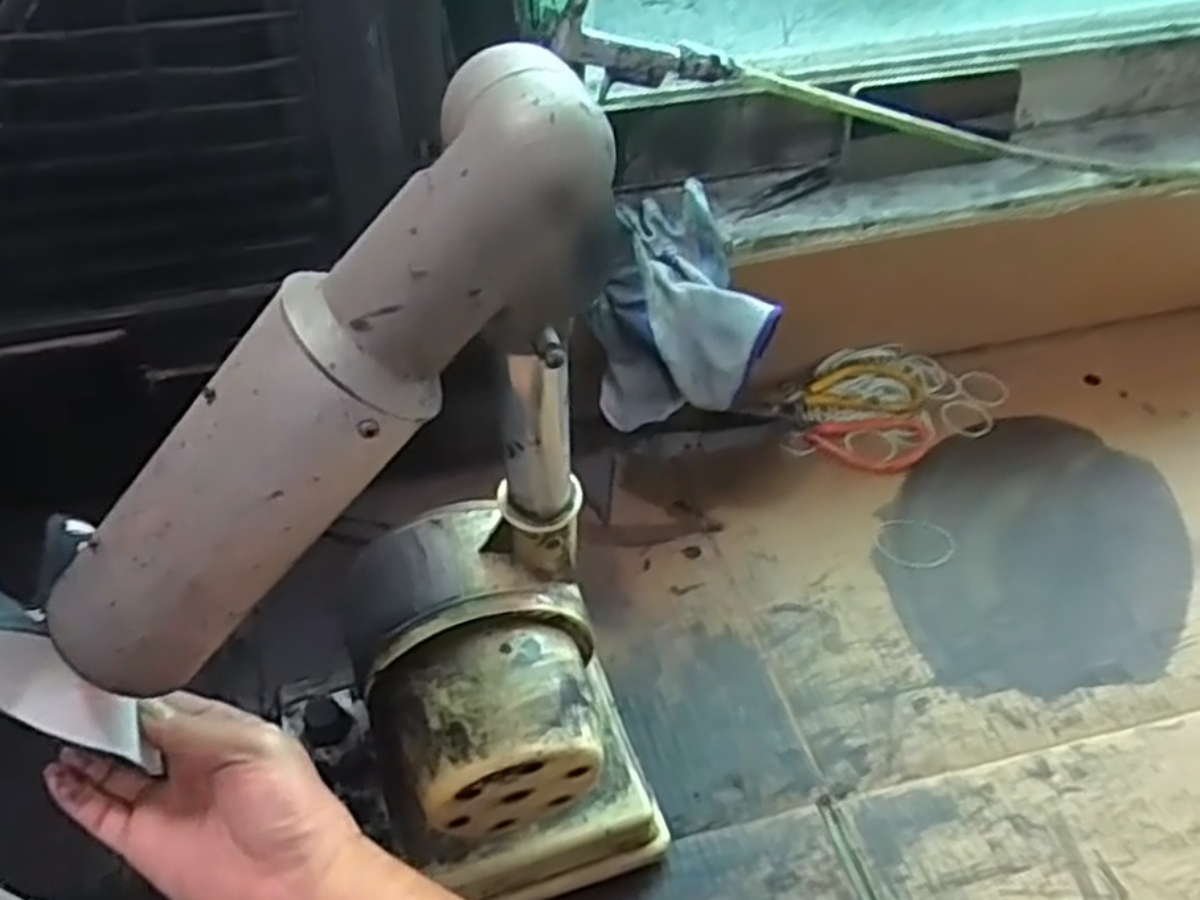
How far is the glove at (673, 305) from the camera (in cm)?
67.1
